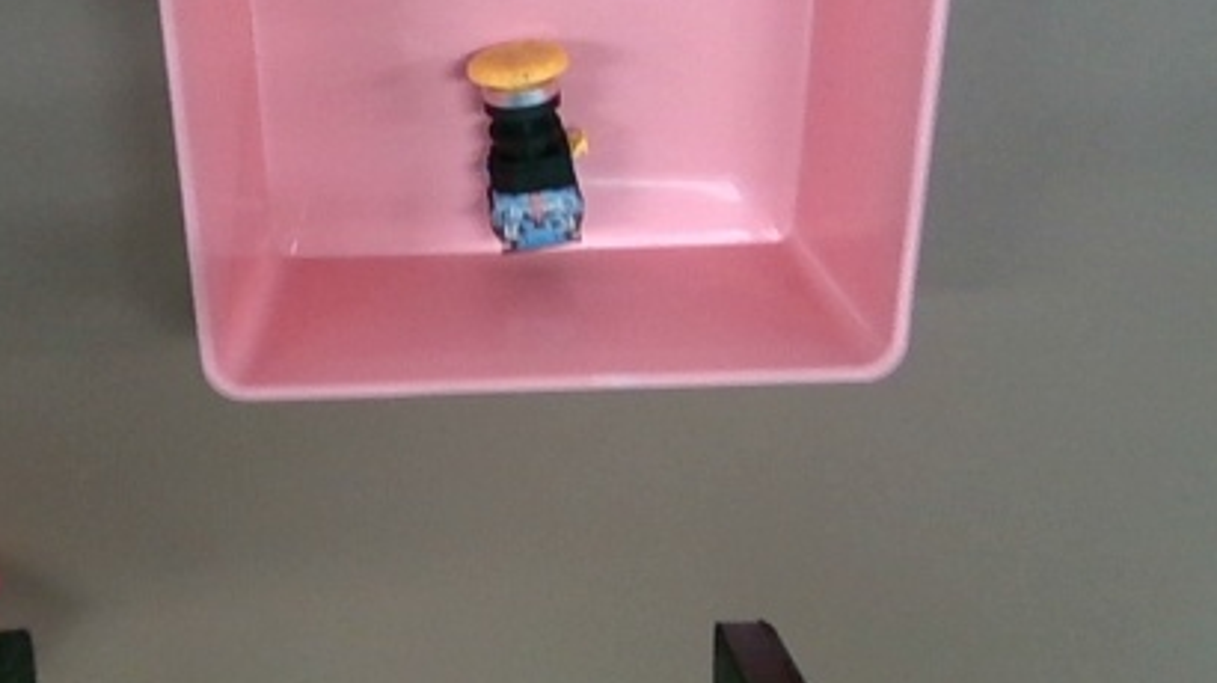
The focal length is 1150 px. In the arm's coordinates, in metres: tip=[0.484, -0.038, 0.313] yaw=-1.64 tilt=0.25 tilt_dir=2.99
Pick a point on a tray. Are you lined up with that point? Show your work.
Tray: at (538, 334)
Going straight down, the gripper lands at: (431, 90)
Error right in the image ≈ 0.040 m
Error up in the image ≈ -0.076 m
Image right, in the arm's axes = (cos(yaw), sin(yaw)) = (cos(-1.64), sin(-1.64)) = (-0.069, -0.998)
Image up, in the arm's axes = (-sin(yaw), cos(yaw)) = (0.998, -0.069)
Move = error right * image right + error up * image up = 0.040 * (-0.069, -0.998) + (-0.076) * (0.998, -0.069) = (-0.079, -0.035) m
Target = tip + move = (0.484, -0.038) + (-0.079, -0.035) = (0.405, -0.073) m
Distance to move = sqrt((-0.079)^2 + (-0.035)^2) = 0.086 m
Lined up (within 0.02 m)? 0.086 >= 0.02, so no
